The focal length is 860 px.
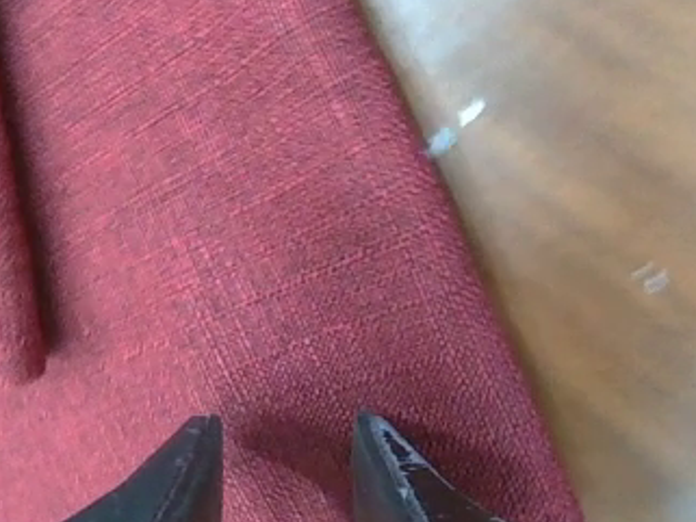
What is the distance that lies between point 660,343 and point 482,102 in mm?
45

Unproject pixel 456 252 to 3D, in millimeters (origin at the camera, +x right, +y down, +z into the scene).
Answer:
(17, -1, 136)

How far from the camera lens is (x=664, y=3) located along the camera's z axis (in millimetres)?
121

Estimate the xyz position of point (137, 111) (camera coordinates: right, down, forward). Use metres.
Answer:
(-0.036, -0.026, 0.148)

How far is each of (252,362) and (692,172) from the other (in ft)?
0.250

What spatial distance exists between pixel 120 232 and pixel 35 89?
3.0 centimetres

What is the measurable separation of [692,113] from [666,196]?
1.2 cm

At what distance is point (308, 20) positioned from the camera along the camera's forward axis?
0.443 feet

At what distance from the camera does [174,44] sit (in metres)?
0.143

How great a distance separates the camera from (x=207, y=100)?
0.470 ft

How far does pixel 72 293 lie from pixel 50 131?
0.099 feet

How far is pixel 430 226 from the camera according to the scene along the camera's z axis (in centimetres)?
13.6

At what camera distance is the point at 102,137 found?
0.496 feet

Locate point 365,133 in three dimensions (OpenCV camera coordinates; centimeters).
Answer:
(0.3, -2.0, 13.6)

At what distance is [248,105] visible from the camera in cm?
14.1

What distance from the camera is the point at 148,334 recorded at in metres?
0.155

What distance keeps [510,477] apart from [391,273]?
3.9cm

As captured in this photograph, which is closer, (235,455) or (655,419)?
(655,419)

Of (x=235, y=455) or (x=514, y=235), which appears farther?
(x=235, y=455)

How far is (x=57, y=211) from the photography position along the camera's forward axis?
157mm
